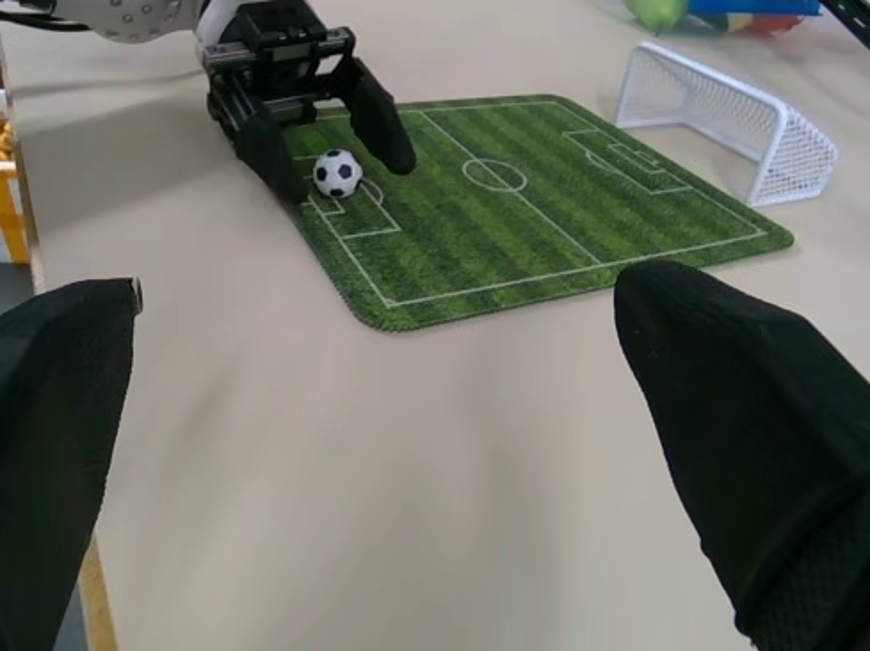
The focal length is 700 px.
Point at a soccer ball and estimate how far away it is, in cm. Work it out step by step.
Location: (337, 173)
Edge pixels: (321, 157), (355, 191)
Apparent span = √((355 - 321)² + (191 - 157)²) = 48 px
True span ≈ 2.2 cm
Distance from the camera = focal length · true span / apparent span = 700 · 2.2 / 48 = 32.1 cm
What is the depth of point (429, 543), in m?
0.182
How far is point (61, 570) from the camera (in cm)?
7.3
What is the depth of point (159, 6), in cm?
37.9
